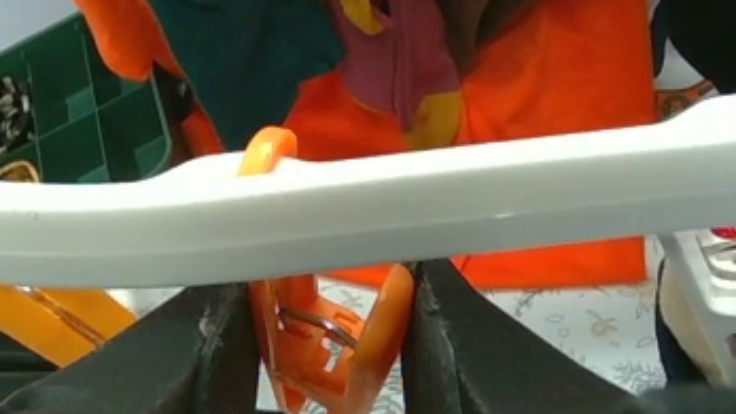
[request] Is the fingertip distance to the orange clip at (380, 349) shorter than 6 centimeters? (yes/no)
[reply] yes
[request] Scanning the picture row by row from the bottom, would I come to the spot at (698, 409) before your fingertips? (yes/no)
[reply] yes
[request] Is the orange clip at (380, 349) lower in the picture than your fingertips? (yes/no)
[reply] yes
